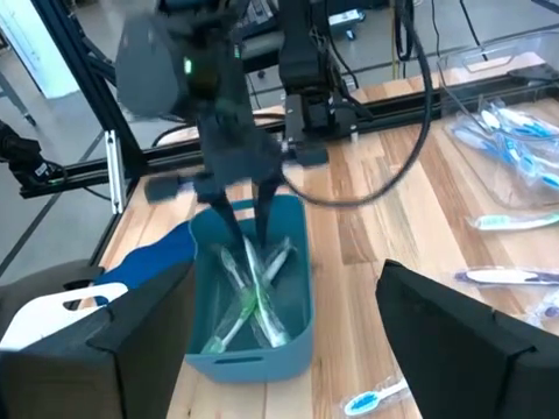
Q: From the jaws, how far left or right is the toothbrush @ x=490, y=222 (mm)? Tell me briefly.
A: Roughly 270mm right for the toothbrush @ x=490, y=222.
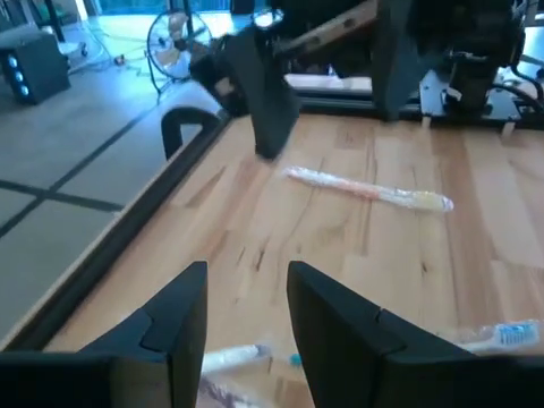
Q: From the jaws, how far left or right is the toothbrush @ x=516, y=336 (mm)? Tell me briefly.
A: Roughly 213mm right for the toothbrush @ x=516, y=336.
